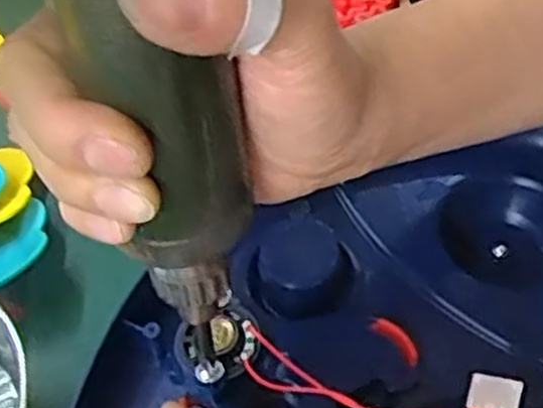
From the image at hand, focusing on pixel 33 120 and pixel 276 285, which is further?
pixel 276 285

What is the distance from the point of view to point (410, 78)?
0.24 meters

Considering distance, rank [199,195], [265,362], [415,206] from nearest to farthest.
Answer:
[199,195]
[265,362]
[415,206]

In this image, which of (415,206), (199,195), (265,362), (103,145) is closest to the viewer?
(103,145)

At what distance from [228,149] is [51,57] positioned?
5.0 centimetres

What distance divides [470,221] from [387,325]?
77 millimetres

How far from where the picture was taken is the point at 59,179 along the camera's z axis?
20.1cm

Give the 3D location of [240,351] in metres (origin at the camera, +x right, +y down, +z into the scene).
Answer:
(-0.011, 0.053, 0.292)

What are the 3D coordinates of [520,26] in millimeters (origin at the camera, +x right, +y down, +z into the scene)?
(82, -59, 261)

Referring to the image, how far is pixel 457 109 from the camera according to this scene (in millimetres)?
258

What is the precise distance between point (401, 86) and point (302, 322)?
106 millimetres

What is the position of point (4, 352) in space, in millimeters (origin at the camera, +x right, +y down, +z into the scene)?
(-101, 56, 311)

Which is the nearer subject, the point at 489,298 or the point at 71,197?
the point at 71,197

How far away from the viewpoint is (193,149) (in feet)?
0.66

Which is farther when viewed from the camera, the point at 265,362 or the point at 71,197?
the point at 265,362

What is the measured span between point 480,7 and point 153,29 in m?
0.14

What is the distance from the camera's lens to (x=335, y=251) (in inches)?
12.72

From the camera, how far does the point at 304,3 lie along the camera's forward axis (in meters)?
0.19

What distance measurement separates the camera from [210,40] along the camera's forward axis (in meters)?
0.17

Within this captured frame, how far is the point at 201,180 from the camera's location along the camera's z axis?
20.8cm

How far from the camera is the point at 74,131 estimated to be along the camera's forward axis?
0.19 m

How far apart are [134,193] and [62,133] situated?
0.02 meters
